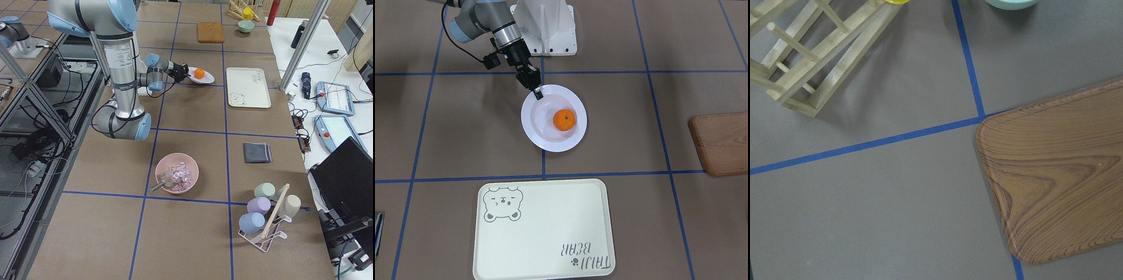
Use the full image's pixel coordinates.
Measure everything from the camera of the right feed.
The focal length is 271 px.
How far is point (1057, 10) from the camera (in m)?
0.411
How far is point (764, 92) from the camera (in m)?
0.441
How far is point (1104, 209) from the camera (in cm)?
37.2
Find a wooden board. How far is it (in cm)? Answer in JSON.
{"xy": [1059, 187], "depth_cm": 37.9}
